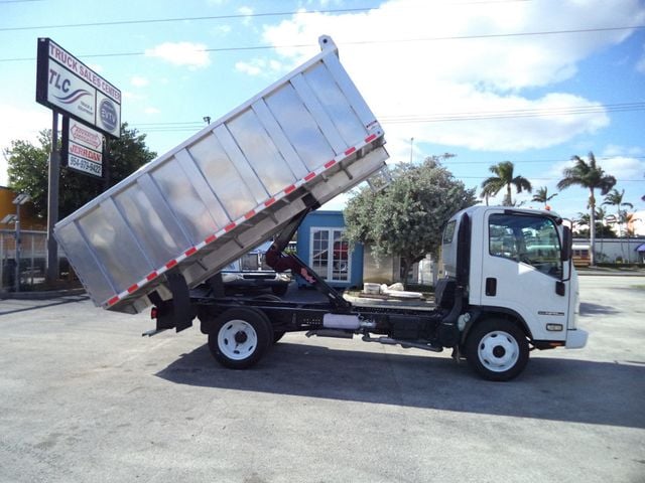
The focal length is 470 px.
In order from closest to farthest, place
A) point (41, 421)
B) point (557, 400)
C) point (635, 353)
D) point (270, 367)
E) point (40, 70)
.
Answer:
1. point (41, 421)
2. point (557, 400)
3. point (270, 367)
4. point (635, 353)
5. point (40, 70)

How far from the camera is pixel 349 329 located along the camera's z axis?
7.12 m

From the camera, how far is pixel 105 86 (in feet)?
61.2

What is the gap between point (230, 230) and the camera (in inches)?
252

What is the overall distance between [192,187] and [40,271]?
13.3m

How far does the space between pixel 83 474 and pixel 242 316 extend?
133 inches

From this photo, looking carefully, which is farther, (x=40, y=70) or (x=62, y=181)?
(x=62, y=181)

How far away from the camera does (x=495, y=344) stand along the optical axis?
6.69m

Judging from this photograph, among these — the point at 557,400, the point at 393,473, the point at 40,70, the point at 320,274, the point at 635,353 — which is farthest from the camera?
the point at 320,274

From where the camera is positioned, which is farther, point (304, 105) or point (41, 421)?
point (304, 105)

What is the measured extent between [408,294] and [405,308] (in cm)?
607

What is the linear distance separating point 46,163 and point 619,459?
21875mm

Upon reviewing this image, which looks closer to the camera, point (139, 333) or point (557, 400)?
point (557, 400)

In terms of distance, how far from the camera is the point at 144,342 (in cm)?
871

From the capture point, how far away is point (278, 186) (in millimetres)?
6324

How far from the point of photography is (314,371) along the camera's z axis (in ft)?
23.1

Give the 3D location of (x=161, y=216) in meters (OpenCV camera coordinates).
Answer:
(-2.24, -0.34, 6.50)

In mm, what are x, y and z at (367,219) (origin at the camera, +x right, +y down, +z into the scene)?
(1609, -777, 16766)

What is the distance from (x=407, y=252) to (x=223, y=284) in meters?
9.69

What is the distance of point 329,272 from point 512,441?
14.7m

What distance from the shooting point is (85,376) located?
21.1 ft

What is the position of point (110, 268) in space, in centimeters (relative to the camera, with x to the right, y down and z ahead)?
(-304, 38, 669)

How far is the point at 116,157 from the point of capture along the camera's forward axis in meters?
21.0
